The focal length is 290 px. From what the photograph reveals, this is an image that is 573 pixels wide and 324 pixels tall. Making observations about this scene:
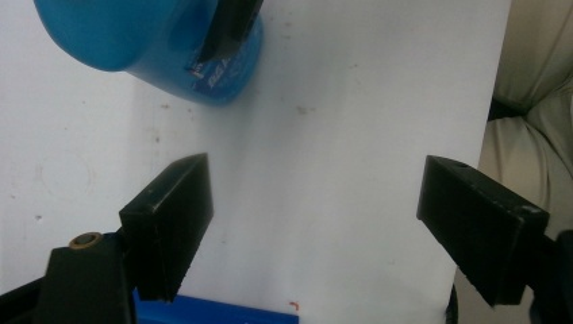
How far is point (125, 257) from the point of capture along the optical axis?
2.60 inches

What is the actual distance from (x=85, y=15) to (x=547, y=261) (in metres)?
0.149

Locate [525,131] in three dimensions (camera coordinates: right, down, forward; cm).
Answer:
(33.0, -4.2, 40.3)

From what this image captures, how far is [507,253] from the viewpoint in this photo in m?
0.067

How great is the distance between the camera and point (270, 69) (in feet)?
0.857

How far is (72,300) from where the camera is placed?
1.99 inches

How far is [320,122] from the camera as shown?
26.5 centimetres

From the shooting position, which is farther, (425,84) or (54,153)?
(54,153)

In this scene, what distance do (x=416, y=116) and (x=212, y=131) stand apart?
0.185m

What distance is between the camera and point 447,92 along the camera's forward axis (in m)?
0.257

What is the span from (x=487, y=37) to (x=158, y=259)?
302 millimetres

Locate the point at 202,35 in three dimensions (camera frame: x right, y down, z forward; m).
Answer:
(-0.043, -0.064, 0.149)

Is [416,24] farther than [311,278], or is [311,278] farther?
[311,278]

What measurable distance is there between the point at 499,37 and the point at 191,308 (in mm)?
371

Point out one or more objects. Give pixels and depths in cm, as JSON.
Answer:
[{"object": "bottle", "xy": [154, 46], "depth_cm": 11.7}]

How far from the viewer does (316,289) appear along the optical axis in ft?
0.933

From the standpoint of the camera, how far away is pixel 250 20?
0.475 feet
